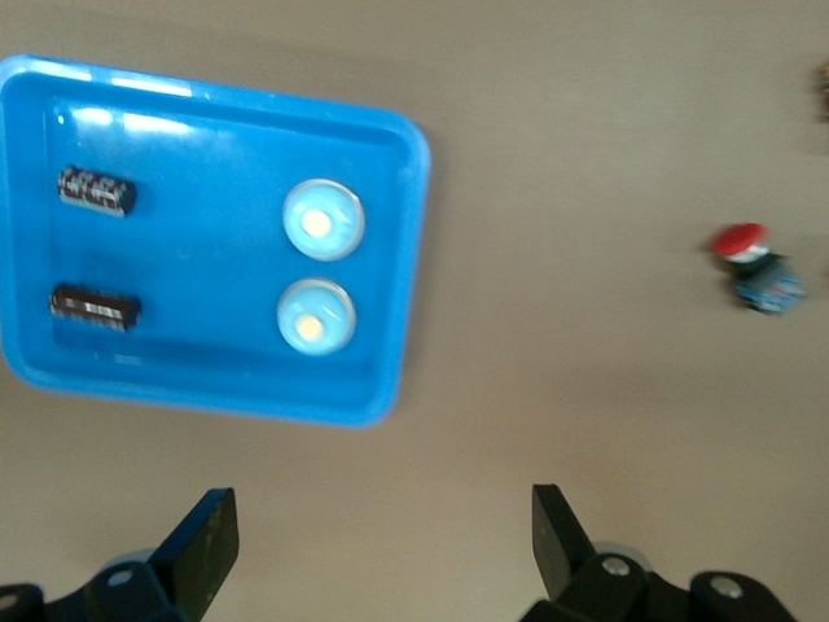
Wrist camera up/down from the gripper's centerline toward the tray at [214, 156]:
up
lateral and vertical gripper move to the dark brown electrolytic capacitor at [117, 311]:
left: 9.1 in and up: 1.3 in
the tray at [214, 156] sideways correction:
left: 6.0 in
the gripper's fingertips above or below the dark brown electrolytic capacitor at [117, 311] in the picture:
below
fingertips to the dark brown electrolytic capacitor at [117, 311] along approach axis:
9.9 in
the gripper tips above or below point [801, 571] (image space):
above
